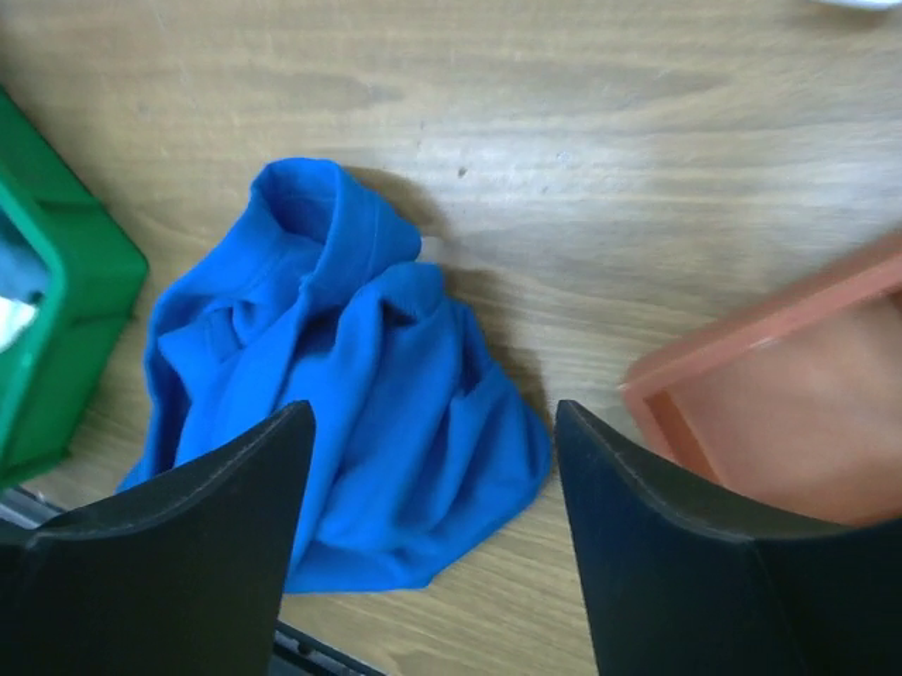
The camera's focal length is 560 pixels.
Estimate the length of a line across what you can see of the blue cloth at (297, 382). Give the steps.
True size: about 17.7 cm
Edge pixels: (176, 283), (487, 536)
Size in pixels = sqrt((487 - 176)^2 + (536 - 283)^2) = 401 px
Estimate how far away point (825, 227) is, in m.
0.192
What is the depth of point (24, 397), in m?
0.326
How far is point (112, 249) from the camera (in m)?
0.326
